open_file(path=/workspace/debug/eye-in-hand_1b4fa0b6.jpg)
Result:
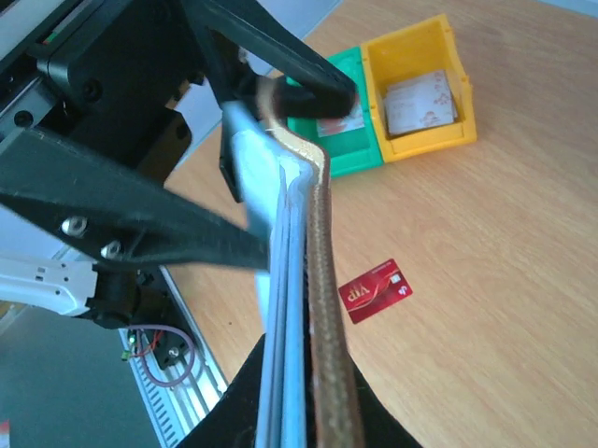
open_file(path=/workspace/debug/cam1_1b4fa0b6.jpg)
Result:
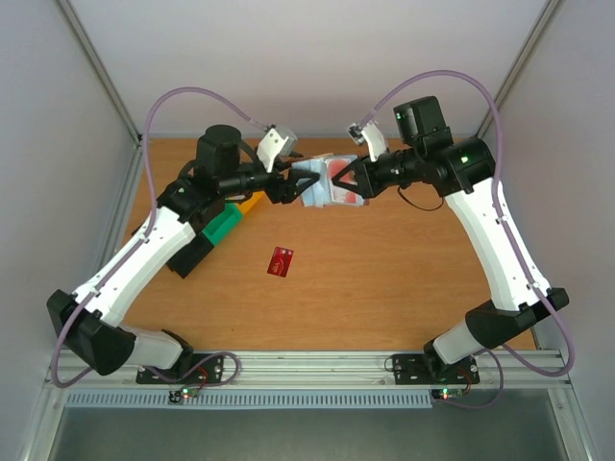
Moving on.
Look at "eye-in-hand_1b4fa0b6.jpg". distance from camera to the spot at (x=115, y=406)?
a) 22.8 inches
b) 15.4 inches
a)
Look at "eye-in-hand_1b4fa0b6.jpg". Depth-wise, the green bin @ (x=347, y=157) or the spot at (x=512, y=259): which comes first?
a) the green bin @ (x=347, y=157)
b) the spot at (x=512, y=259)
b)
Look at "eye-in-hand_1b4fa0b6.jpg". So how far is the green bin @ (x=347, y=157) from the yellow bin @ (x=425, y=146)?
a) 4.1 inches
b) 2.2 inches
a)
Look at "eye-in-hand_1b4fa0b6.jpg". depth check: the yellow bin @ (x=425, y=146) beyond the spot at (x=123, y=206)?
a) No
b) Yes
b)
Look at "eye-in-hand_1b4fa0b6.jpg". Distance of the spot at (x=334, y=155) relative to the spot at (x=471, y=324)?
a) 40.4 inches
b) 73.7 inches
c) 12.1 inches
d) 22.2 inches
c)
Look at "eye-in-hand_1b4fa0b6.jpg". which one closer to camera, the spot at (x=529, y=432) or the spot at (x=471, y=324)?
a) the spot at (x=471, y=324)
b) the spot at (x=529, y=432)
b)
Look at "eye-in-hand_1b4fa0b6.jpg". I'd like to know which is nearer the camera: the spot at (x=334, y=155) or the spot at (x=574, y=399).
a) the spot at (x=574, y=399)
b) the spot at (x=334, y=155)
a)
